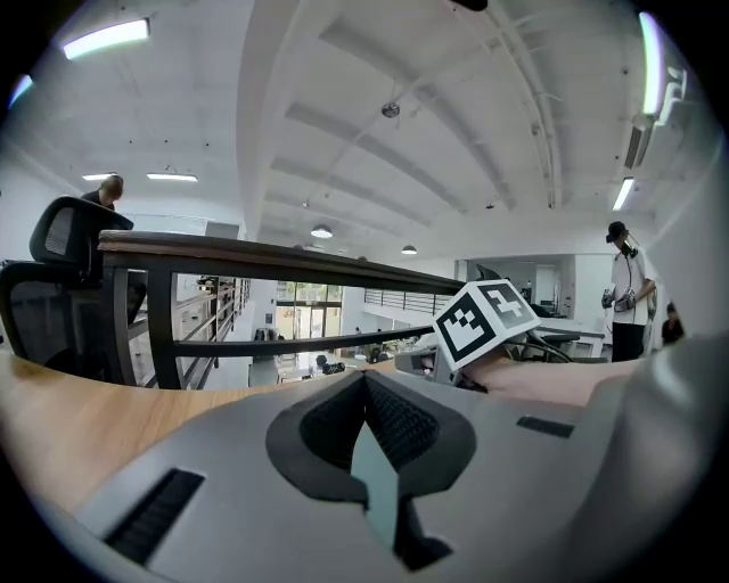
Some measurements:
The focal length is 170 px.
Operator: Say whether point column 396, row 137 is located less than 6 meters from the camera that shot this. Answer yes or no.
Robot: yes
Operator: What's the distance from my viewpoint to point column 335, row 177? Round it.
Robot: Relative to the camera, point column 335, row 177 sits at a depth of 4.1 meters.
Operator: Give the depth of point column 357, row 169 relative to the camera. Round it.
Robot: Point column 357, row 169 appears at a camera distance of 3.7 meters.
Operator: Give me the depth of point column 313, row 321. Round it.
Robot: From the viewpoint of this photo, point column 313, row 321 is 8.7 meters away.
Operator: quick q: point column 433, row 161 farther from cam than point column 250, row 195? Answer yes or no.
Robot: yes
